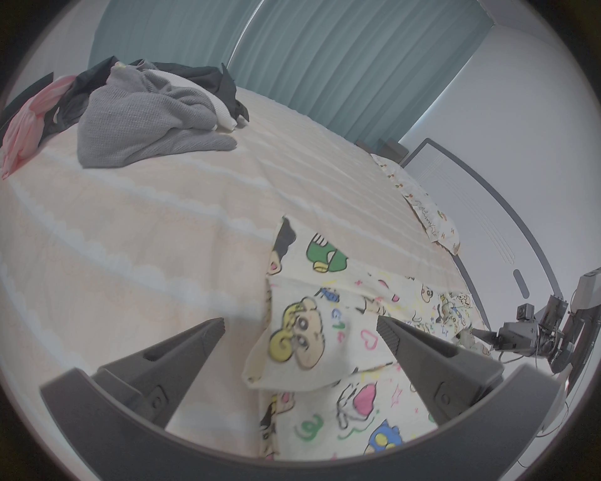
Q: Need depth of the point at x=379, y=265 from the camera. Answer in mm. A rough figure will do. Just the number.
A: 239
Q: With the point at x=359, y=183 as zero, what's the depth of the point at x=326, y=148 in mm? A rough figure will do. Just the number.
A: 78
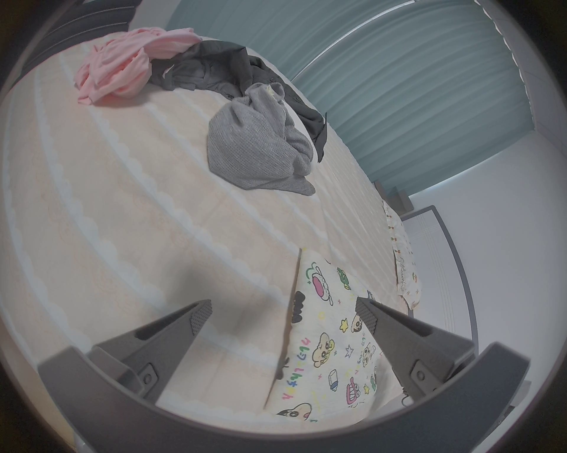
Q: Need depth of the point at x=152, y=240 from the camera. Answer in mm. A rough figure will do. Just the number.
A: 117
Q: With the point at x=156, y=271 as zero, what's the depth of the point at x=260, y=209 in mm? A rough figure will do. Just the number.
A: 116
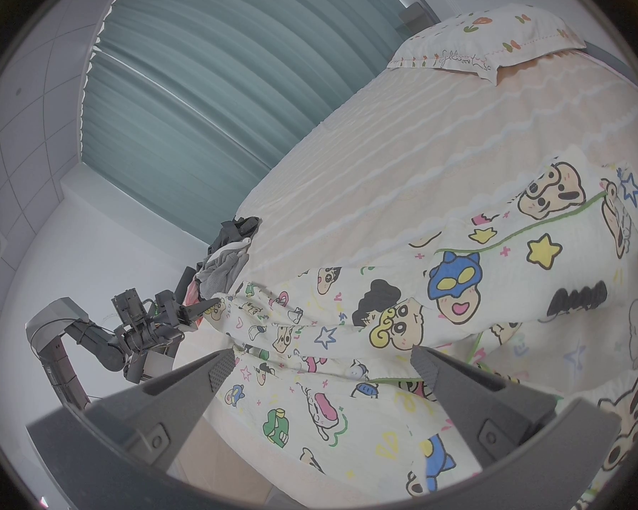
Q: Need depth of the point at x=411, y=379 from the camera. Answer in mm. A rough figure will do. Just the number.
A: 107
